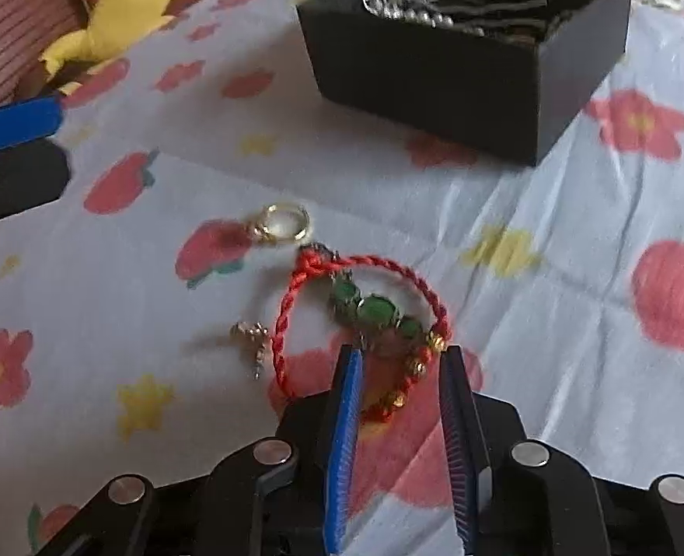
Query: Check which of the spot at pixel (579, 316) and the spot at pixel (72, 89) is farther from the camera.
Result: the spot at pixel (72, 89)
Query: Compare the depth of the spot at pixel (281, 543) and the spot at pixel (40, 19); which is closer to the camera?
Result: the spot at pixel (281, 543)
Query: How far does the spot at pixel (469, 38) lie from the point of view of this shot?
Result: 15.1 centimeters
